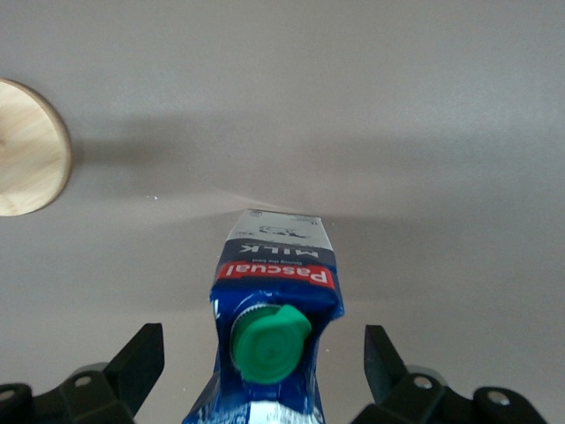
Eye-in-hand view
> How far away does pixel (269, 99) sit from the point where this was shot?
30.9 cm
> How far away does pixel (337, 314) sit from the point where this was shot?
14.7 cm
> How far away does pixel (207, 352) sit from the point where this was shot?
35.8 cm
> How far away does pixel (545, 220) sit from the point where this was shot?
33.4 cm
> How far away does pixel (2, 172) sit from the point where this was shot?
30.6 cm
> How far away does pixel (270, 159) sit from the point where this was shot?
31.9 cm
